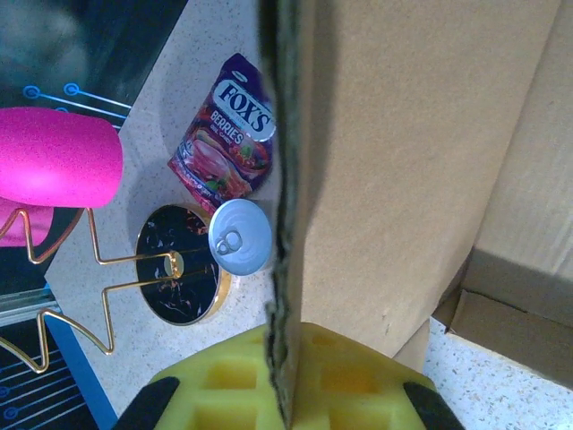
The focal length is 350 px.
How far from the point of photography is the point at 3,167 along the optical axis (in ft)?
0.80

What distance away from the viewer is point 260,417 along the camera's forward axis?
5.3 cm

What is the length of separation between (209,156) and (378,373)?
0.36 m

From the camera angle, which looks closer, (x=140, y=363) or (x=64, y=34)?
(x=64, y=34)

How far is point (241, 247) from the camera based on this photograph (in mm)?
339

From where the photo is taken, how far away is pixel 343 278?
12.3 cm

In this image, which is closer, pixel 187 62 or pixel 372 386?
pixel 372 386

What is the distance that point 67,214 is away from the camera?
583 millimetres

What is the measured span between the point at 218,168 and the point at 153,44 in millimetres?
211

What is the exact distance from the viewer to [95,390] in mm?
574

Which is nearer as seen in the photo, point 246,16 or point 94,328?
point 246,16

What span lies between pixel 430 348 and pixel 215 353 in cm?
29.3

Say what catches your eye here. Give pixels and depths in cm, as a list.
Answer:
- tin [240,236]: 33.9 cm
- purple packet [228,134]: 37.4 cm

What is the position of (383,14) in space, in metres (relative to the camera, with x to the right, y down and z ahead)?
(0.024, -0.049, 0.084)

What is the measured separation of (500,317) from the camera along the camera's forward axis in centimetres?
26.2

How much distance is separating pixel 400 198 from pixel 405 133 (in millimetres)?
28

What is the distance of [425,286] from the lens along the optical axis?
220 millimetres

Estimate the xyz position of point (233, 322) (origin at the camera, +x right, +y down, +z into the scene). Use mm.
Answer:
(-64, 130, 421)
